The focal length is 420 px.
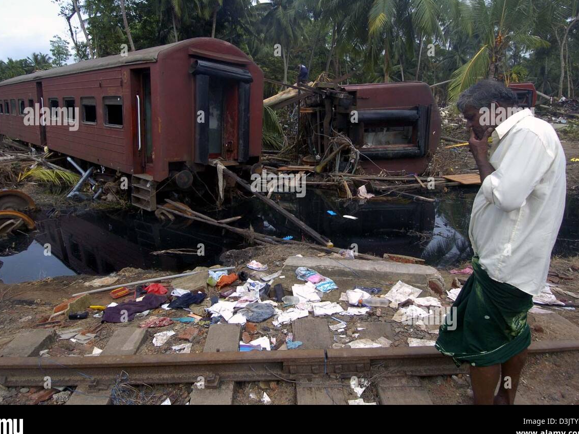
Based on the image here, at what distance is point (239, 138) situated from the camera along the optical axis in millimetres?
9180

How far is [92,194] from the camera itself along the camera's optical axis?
10553mm

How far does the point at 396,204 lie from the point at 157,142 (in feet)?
18.8

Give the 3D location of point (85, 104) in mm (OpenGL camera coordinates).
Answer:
(-5085, 2819, -10283)

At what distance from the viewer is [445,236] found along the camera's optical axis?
7.87 meters

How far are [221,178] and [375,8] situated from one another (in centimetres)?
1141

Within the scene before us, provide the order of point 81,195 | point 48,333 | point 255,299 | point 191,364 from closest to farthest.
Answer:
point 191,364, point 48,333, point 255,299, point 81,195

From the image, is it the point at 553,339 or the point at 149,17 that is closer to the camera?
the point at 553,339

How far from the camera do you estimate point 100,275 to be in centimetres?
597

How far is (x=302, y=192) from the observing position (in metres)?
11.7

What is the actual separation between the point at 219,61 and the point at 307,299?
19.9 ft

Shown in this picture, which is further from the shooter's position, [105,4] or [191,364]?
[105,4]

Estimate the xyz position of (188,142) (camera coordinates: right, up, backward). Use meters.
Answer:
(-2.03, 1.50, -8.35)

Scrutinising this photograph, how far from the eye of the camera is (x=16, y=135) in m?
17.1

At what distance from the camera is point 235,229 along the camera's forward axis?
700 centimetres

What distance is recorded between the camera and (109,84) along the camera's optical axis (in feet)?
29.3

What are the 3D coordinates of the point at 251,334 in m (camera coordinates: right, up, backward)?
(-0.32, -0.97, -3.50)

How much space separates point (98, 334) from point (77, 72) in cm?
883

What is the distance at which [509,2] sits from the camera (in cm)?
1425

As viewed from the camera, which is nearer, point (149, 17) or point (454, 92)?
point (454, 92)

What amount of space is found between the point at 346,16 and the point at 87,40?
14.1 meters

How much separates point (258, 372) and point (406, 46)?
2058 centimetres

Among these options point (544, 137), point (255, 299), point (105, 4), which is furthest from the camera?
point (105, 4)
